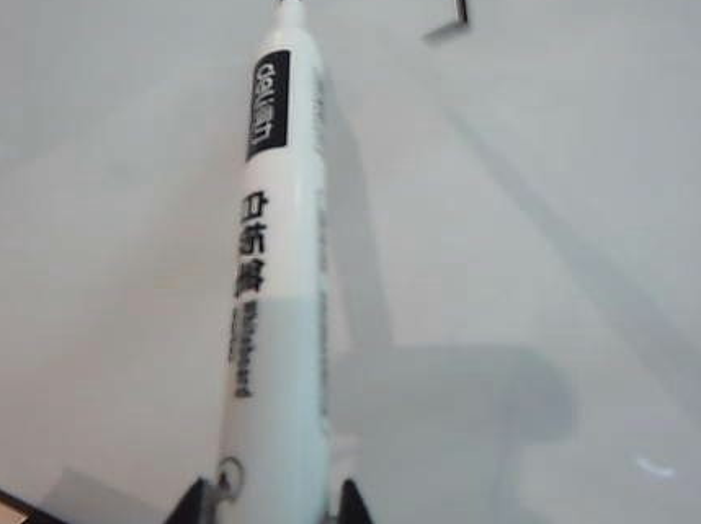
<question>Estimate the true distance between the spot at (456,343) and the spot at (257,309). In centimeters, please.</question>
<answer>Roughly 14 cm</answer>
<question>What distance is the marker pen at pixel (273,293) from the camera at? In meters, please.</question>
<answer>Roughly 0.11 m</answer>
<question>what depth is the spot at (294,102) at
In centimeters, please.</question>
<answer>Roughly 14 cm</answer>
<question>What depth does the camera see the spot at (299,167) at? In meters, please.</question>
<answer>Roughly 0.13 m</answer>
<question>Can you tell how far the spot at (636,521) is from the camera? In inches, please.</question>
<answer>Roughly 10 in</answer>
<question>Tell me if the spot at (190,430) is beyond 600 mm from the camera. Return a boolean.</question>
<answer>False</answer>
